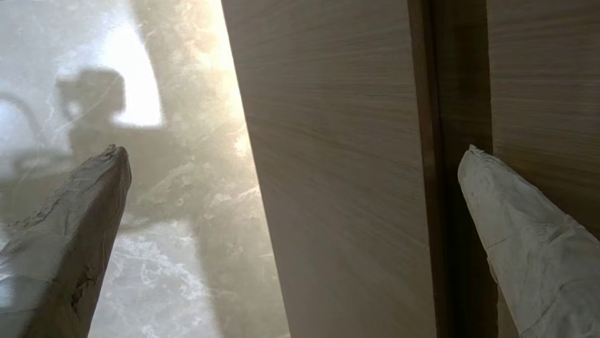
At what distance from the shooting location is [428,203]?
15.0 centimetres

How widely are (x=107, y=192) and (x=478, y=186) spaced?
8.7 centimetres

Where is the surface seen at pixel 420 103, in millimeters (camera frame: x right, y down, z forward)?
(40, -22, 147)

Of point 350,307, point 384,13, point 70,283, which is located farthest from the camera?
point 350,307

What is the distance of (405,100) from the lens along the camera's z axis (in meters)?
0.150

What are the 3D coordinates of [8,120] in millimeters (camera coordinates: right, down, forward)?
(-366, -61, 507)

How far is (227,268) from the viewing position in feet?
2.153

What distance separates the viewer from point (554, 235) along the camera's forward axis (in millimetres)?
82

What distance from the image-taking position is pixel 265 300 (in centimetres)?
69.3

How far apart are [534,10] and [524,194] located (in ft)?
0.149

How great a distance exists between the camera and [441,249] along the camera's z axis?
0.508 ft

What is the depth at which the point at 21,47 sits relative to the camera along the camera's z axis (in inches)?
19.68

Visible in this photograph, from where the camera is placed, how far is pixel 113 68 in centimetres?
54.4

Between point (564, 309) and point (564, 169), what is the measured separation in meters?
0.048

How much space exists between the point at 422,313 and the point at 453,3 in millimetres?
111

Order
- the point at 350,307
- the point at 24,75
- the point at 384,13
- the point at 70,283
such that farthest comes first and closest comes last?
the point at 24,75
the point at 350,307
the point at 384,13
the point at 70,283

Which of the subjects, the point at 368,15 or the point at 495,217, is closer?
the point at 495,217

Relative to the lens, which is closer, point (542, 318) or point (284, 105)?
point (542, 318)

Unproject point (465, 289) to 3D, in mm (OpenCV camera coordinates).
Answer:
(58, 43, 154)

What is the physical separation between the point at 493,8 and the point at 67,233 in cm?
11.7

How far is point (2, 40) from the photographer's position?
49.1 cm

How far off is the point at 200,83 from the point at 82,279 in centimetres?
53.4

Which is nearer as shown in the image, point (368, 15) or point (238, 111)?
point (368, 15)
